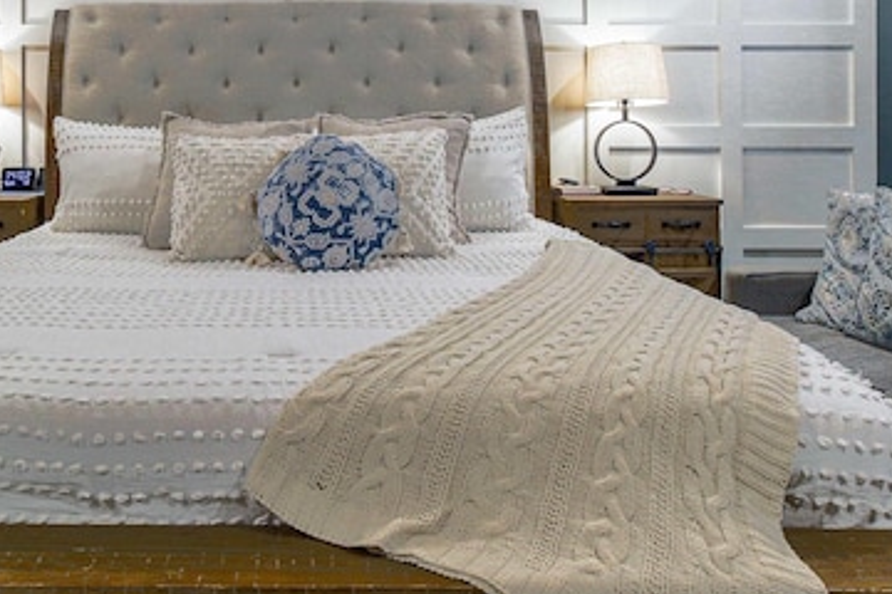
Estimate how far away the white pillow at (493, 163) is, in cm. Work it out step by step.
Opposite edges: (491, 115), (495, 232)
True size ≈ 36.9 cm
Size in pixels = sqrt((495 - 491)^2 + (232 - 115)^2) = 117 px
Focal length ≈ 980 px
Depth = focal length * true size / size in pixels = 980 * 36.9 / 117 = 309.1 cm
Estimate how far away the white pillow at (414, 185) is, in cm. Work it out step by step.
Opposite edges: (401, 130), (414, 257)
True size ≈ 34.9 cm
Size in pixels = sqrt((414 - 401)^2 + (257 - 130)^2) = 128 px
Depth = focal length * true size / size in pixels = 980 * 34.9 / 128 = 267.2 cm
